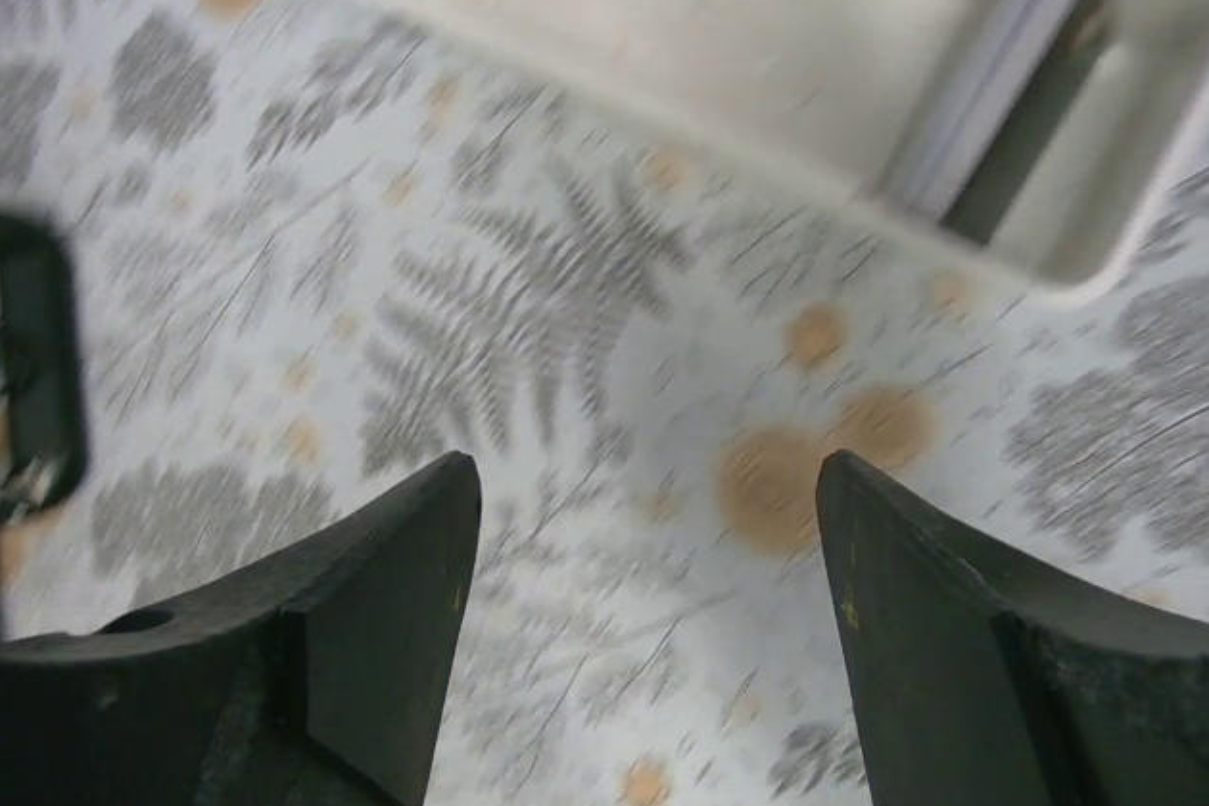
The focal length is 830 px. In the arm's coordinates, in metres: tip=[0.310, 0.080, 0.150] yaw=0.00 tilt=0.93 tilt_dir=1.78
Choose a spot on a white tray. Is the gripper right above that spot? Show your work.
White tray: pixel (758, 22)
Spot straight below the gripper: (764, 432)
Gap right in the image ≈ 0.001 m
Gap up in the image ≈ 0.145 m
Image right, in the arm's axes = (cos(yaw), sin(yaw)) = (cos(0.00), sin(0.00)) = (1.000, 0.000)
Image up, in the arm's axes = (-sin(yaw), cos(yaw)) = (0.000, 1.000)
Move = gap right · image right + gap up · image up = 0.001 · (1.000, 0.000) + 0.145 · (0.000, 1.000) = (0.001, 0.145) m
Goal = tip + move = (0.310, 0.080) + (0.001, 0.145) = (0.311, 0.225) m
Length of the move = √(0.001² + 0.145²) = 0.145 m
Lined up (within 0.02 m)? 0.145 ≥ 0.02, so no
